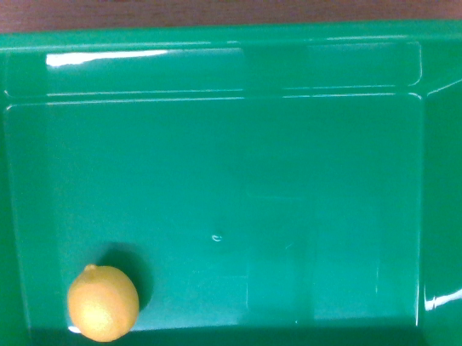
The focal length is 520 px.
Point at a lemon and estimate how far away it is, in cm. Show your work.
Pixel: (101, 297)
Edge pixels: (103, 266), (103, 341)
Size in the image = 341 - 266 = 75 px
Physical size: about 5.9 cm
Distance from the camera = focal length * physical size / size in the image = 520 * 5.9 / 75 = 40.9 cm
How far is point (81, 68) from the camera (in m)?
0.353
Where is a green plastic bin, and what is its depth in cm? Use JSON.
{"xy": [305, 191], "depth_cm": 43.9}
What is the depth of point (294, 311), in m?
0.457
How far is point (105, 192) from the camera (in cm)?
44.5
